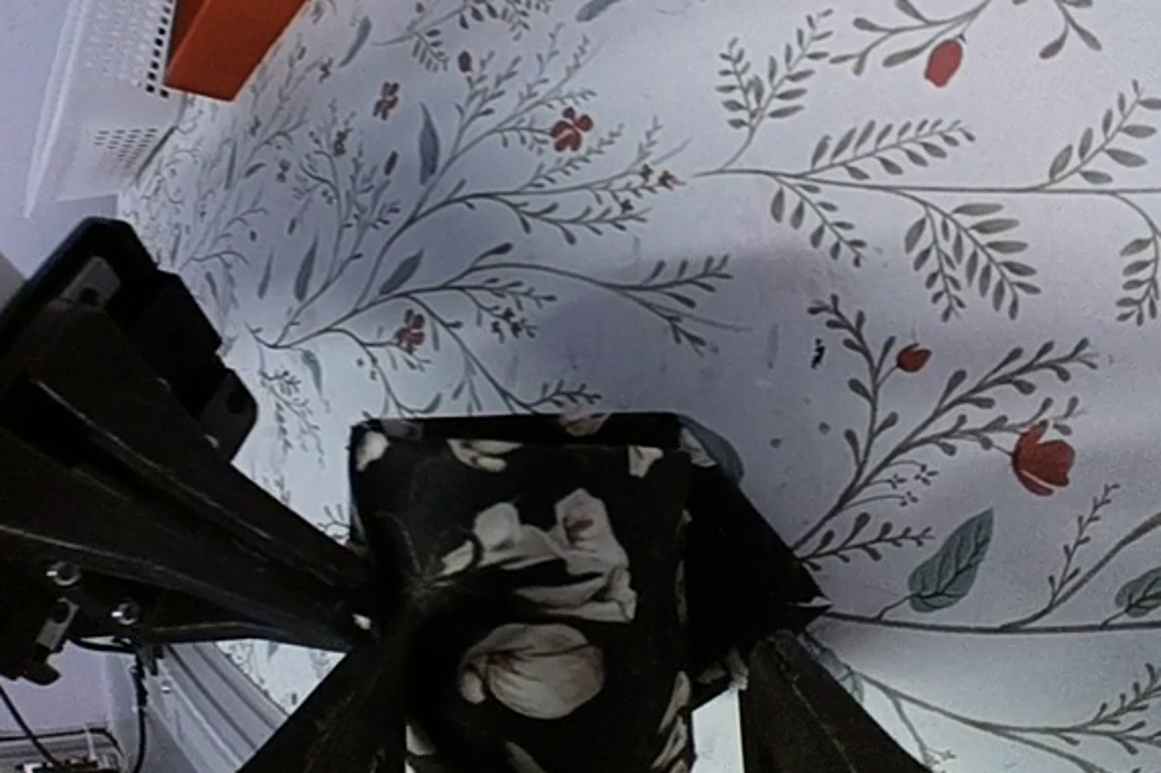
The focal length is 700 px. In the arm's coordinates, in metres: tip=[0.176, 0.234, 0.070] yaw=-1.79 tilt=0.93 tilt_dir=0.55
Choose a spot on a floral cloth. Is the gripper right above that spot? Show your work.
Floral cloth: at (789, 137)
Going straight down, the gripper lands at: (574, 670)
Error right in the picture ~ 0.013 m
Error up in the picture ~ 0.097 m
Picture right, in the arm's axes = (cos(yaw), sin(yaw)) = (cos(-1.79), sin(-1.79)) = (-0.217, -0.976)
Picture up, in the arm's axes = (-sin(yaw), cos(yaw)) = (0.976, -0.217)
Move = error right * picture right + error up * picture up = 0.013 * (-0.217, -0.976) + 0.097 * (0.976, -0.217) = (0.092, -0.034) m
Target = tip + move = (0.176, 0.234) + (0.092, -0.034) = (0.268, 0.200) m
Distance to move = sqrt(0.092**2 + (-0.034)**2) = 0.098 m
Lined up (within 0.02 m)? 0.098 >= 0.02, so no
